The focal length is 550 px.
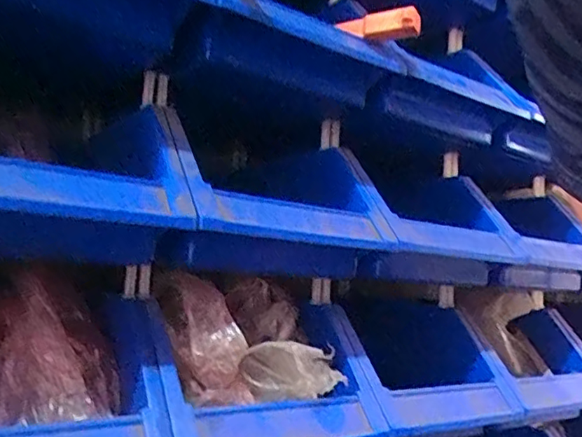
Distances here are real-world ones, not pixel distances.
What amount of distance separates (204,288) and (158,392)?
0.302 ft

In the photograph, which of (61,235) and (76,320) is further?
(76,320)

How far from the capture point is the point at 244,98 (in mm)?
647

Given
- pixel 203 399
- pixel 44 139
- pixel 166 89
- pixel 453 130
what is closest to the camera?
pixel 203 399

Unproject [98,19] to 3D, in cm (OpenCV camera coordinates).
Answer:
(-16.3, -16.8, 46.5)

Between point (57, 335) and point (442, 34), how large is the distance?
0.631 meters

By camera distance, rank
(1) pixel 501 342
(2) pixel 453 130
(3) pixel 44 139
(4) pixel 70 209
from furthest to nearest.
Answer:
(1) pixel 501 342 → (2) pixel 453 130 → (3) pixel 44 139 → (4) pixel 70 209

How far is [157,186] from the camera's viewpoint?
1.330 ft

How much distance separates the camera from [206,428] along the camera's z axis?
412mm

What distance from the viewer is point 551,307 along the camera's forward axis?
82.5cm

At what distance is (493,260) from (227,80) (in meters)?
0.374

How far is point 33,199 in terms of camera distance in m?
0.344

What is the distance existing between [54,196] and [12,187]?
0.025 metres

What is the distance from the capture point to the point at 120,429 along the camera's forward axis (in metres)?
0.378

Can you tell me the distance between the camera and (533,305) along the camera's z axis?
817 mm

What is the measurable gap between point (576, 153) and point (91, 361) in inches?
15.13

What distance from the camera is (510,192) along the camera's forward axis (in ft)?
2.970

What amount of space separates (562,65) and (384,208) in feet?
0.861

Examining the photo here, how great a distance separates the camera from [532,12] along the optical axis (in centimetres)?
30.8

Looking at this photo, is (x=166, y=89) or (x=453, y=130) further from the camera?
(x=453, y=130)

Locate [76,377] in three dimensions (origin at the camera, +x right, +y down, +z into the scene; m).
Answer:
(-0.159, 0.118, 0.406)

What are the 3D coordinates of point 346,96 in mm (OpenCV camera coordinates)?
(63, -139, 634)

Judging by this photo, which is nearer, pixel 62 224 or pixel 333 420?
pixel 62 224
